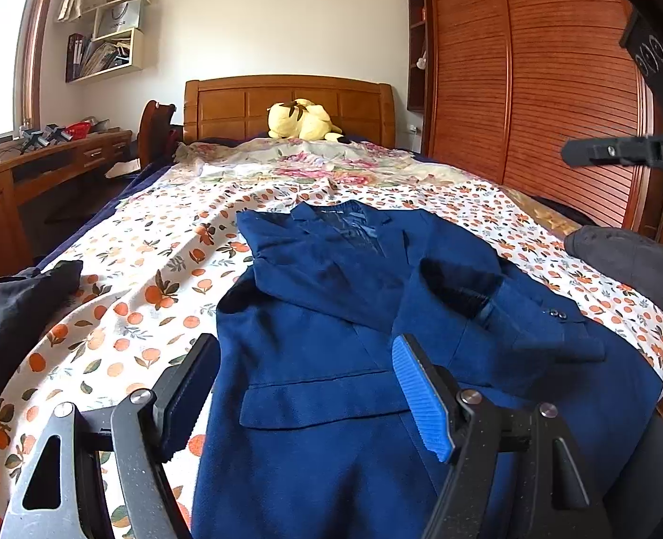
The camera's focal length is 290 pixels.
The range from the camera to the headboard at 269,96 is 165 centimetres.
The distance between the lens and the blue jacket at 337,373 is 23 centimetres.
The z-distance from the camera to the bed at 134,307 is 29 centimetres.
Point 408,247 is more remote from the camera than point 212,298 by 17 centimetres.
